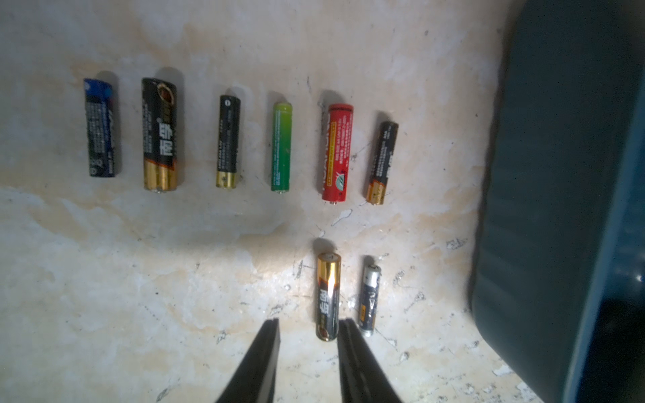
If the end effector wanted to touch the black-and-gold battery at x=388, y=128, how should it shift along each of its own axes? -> right by 1.6 inches, up by 2.6 inches, forward by 2.5 inches
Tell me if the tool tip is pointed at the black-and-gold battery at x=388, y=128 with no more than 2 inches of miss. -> nope
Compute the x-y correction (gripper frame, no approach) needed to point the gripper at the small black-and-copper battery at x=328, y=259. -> right by 0.3 inches, up by 0.0 inches
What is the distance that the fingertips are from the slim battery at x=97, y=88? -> ~5.5 inches
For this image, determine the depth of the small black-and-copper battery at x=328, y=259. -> ~5.1 inches
